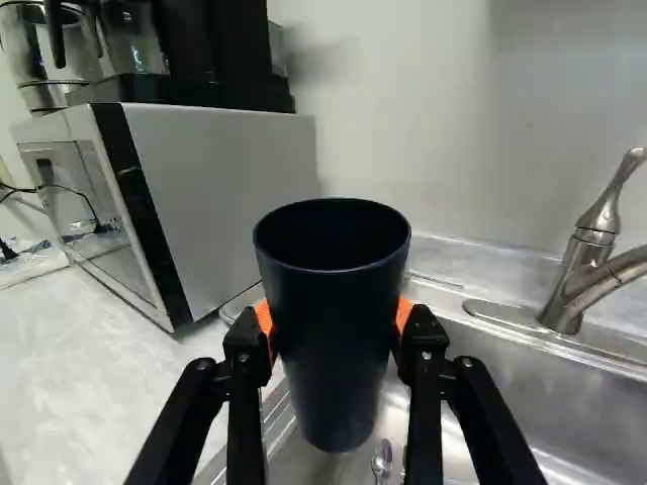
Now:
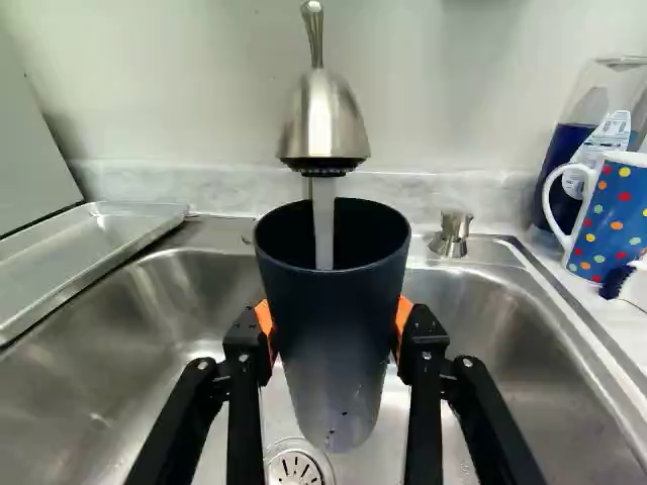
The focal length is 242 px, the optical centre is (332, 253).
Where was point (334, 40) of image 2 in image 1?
[607, 153]
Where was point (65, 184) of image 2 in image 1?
hidden
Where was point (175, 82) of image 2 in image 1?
[425, 170]
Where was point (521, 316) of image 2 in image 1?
out of view
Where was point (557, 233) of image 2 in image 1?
out of view
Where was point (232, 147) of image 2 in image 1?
[456, 223]
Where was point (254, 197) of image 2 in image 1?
[464, 268]
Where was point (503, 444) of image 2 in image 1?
on the gripper
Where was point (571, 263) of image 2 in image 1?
out of view
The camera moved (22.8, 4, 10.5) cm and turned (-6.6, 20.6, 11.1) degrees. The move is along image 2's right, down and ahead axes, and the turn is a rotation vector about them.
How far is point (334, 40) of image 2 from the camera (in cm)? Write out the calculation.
Same point in image 1: (607, 153)
Lens distortion: too large to triangulate
Depth: about 33.7 cm
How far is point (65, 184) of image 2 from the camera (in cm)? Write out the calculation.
Same point in image 1: hidden, so can't triangulate
Depth: about 43.0 cm
